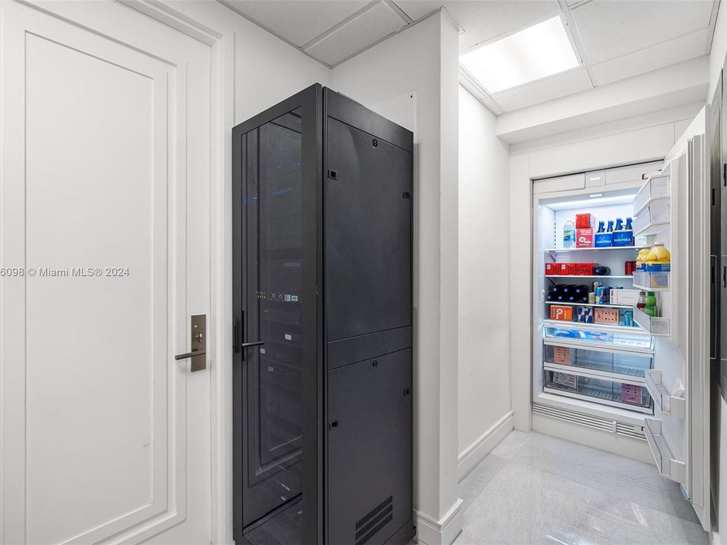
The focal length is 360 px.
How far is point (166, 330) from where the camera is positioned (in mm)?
1630

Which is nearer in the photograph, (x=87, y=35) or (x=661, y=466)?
(x=87, y=35)

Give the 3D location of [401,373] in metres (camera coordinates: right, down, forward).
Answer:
(0.20, 0.51, 1.78)

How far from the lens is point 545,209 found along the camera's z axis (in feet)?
10.6

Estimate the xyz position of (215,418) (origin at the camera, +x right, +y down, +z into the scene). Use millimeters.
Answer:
(-719, 714, 1756)

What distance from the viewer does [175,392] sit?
1645 millimetres

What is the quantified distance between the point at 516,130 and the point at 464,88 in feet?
2.11

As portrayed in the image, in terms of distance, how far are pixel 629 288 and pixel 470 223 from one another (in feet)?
5.30

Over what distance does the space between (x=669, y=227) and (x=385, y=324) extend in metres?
1.55

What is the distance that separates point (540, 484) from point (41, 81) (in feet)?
10.8

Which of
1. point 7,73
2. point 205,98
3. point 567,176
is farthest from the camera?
point 567,176

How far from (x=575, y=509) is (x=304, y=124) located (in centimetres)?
256

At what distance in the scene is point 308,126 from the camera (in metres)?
1.44

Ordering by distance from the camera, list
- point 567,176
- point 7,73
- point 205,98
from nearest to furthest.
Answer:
point 7,73
point 205,98
point 567,176

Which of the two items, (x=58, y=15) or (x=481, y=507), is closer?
(x=58, y=15)

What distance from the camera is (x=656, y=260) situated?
6.03 ft

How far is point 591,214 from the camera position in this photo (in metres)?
3.16

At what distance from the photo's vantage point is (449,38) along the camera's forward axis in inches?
72.4

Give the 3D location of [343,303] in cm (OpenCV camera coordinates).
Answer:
(-8, 13, 150)

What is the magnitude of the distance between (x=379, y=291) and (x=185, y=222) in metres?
0.96

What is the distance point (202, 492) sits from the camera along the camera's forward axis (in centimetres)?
172

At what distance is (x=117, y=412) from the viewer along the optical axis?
150 centimetres

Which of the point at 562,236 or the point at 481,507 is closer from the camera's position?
the point at 481,507
